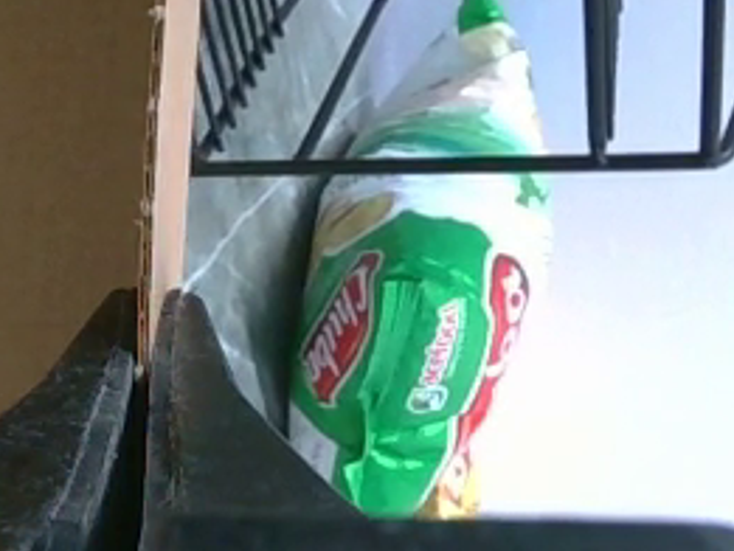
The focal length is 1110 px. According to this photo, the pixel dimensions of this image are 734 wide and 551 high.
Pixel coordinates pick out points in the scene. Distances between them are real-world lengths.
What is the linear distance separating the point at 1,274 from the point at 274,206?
0.290 m

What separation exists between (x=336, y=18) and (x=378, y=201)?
0.457 feet

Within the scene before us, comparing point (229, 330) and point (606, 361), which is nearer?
point (229, 330)

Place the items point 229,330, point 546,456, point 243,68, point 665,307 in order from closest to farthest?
1. point 243,68
2. point 229,330
3. point 665,307
4. point 546,456

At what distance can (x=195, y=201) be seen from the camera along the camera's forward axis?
0.390 metres

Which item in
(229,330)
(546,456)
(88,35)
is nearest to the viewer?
(88,35)

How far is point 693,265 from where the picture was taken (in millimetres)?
658

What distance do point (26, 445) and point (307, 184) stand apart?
1.425ft

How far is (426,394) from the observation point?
0.430m

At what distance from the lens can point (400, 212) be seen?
0.448 m

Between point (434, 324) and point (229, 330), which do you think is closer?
point (434, 324)

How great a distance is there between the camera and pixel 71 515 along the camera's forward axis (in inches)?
2.93

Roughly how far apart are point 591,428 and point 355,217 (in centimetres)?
34.3

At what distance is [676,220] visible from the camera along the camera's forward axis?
643 millimetres

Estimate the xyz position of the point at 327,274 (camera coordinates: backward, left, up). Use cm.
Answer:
(-44.6, 1.7, 0.1)

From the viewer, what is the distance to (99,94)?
179 mm

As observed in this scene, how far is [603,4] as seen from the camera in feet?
0.983

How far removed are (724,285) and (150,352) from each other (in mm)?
588

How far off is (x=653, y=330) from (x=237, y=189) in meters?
0.343

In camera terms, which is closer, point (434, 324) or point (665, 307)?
point (434, 324)

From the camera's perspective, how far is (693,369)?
2.299 ft

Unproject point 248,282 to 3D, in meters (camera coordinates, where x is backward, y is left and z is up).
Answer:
(-0.447, 0.048, -0.003)

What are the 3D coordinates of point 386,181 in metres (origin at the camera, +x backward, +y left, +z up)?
(-0.484, -0.008, 0.041)
